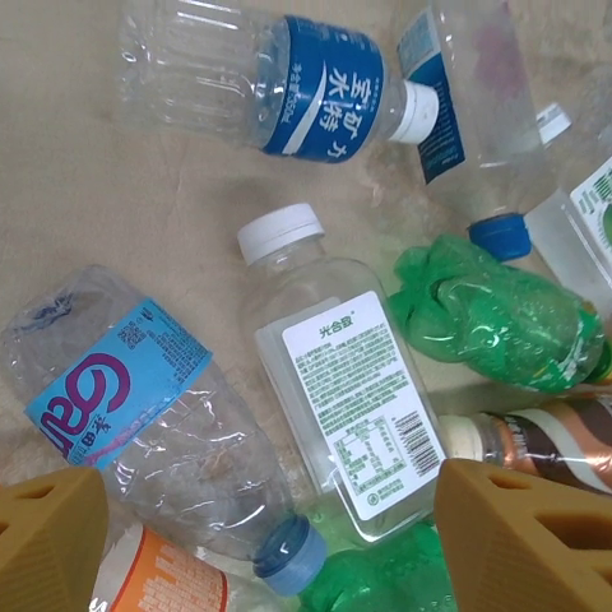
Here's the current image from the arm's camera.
To reach the white label at pixel (362, 395) starting at the green bottle at pixel (476, 311), which would be the wrong way to move in the image, right or left?
right
Would moving the gripper rightward in the image take it from the white label at pixel (362, 395) toward the green bottle at pixel (476, 311)?
yes
